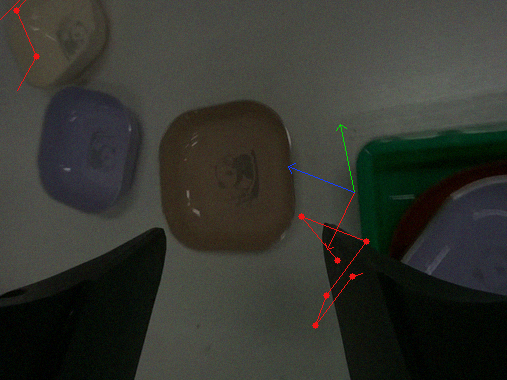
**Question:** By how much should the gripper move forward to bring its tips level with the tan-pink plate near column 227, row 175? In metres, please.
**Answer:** About 0.147 m

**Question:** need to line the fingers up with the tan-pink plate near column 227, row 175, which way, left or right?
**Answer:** Left

